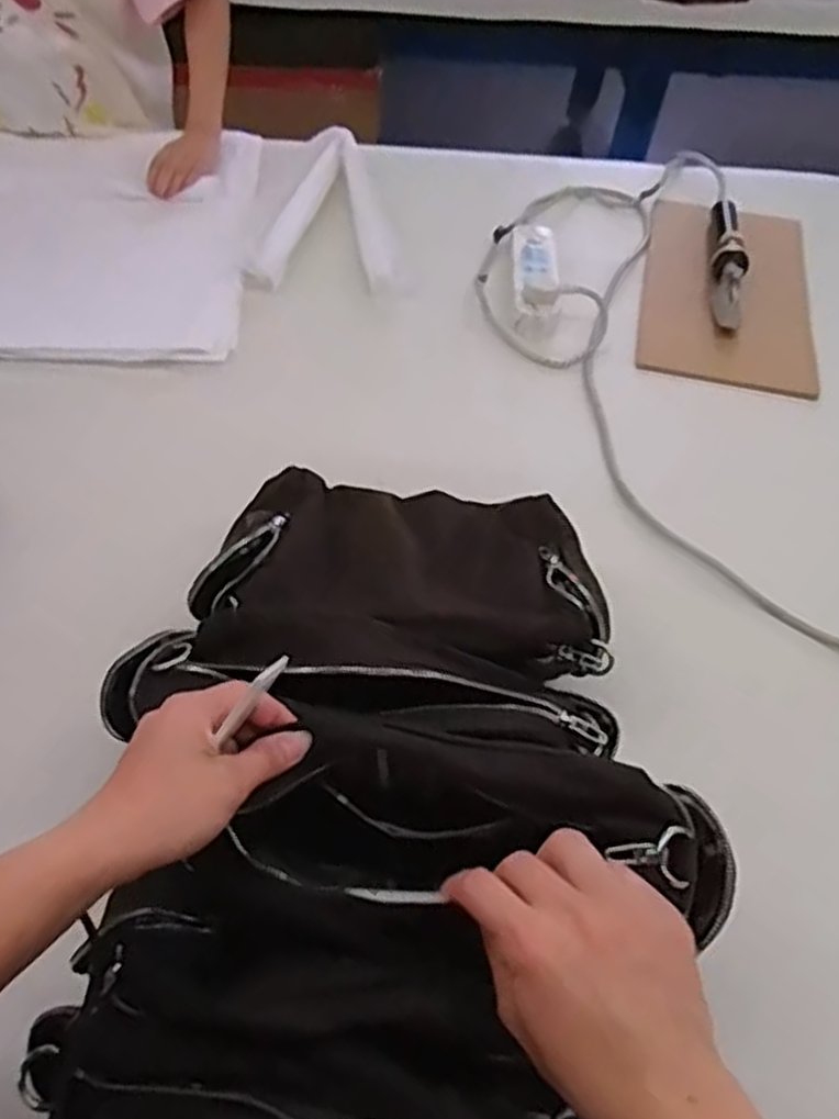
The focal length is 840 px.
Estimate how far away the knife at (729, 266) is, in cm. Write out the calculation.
Opposite edges: (728, 199), (728, 335)
True span across the view ~ 16.4 cm
Apparent span = 335 - 199 = 136 px
Distance = focal length * true span / apparent span = 840 * 16.4 / 136 = 101.3 cm
